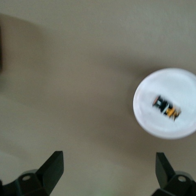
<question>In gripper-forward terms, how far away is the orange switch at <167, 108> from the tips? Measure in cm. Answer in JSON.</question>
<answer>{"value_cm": 22.5}</answer>
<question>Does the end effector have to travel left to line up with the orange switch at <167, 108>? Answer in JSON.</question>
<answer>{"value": false}</answer>
